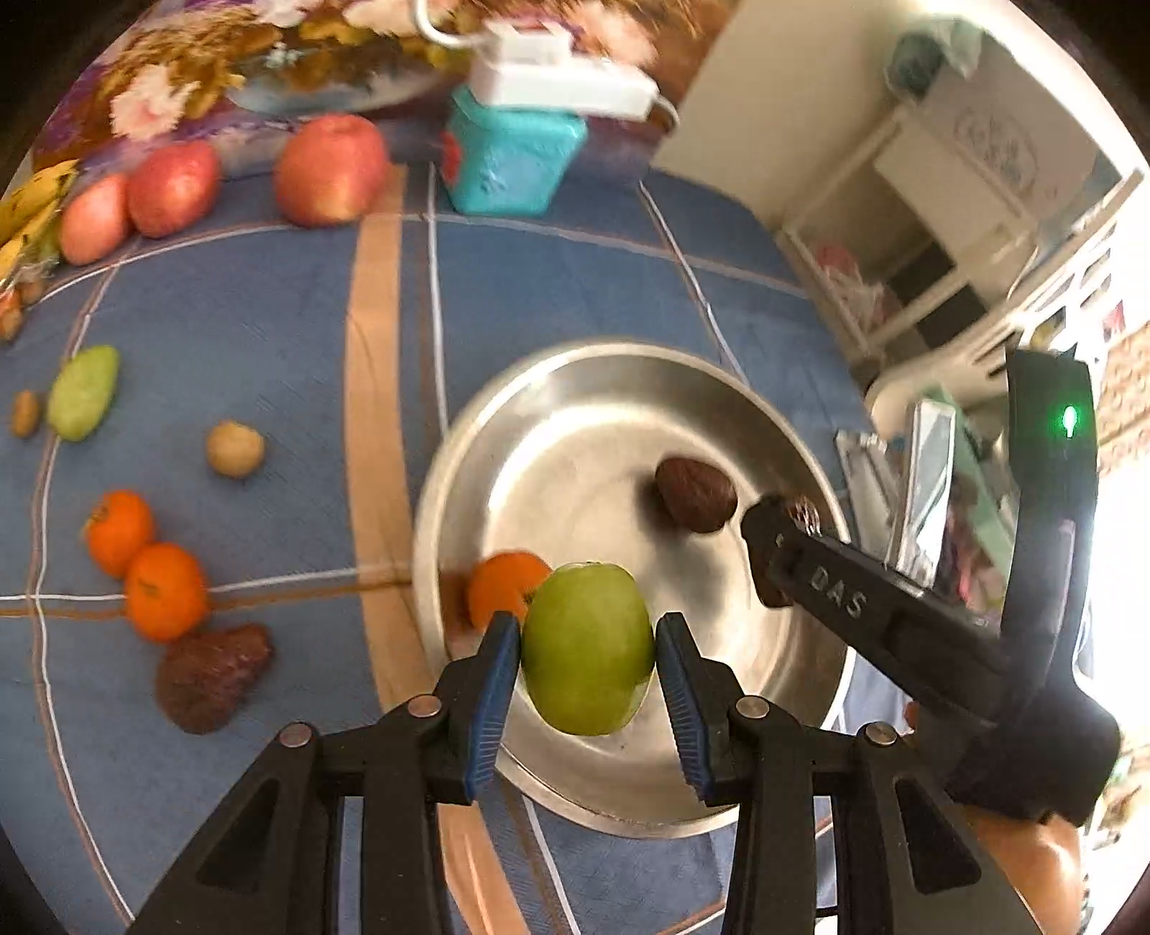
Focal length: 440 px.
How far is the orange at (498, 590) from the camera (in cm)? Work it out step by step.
Actual span ≈ 3.4 cm
Endpoints: (476, 629), (523, 551)
Apparent span = √((523 − 476)² + (629 − 551)²) = 91 px
Distance = focal length × actual span / apparent span = 440 × 3.4 / 91 = 16.4 cm
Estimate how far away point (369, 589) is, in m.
0.160
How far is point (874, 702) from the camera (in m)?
0.241
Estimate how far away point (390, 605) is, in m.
0.162
